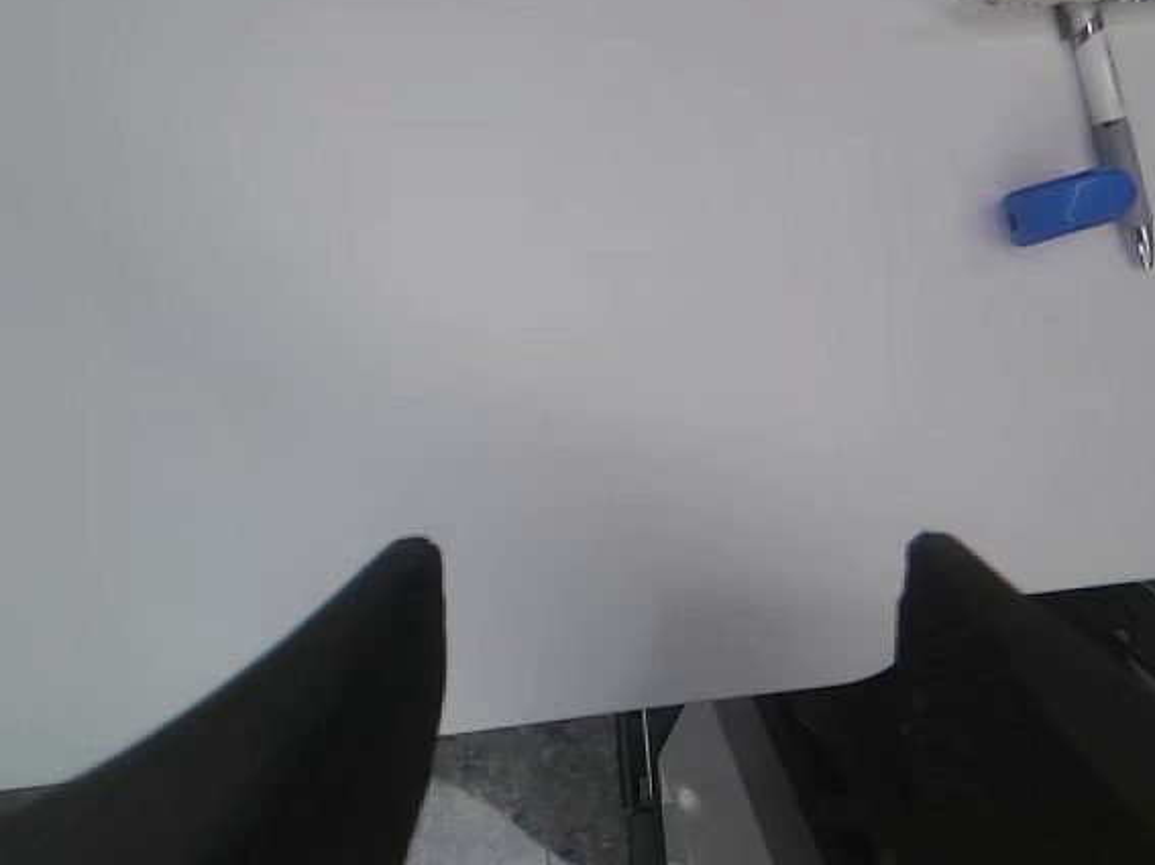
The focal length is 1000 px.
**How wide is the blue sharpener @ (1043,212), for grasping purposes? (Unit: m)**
0.018 meters

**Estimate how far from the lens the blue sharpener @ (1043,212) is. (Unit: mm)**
344 millimeters

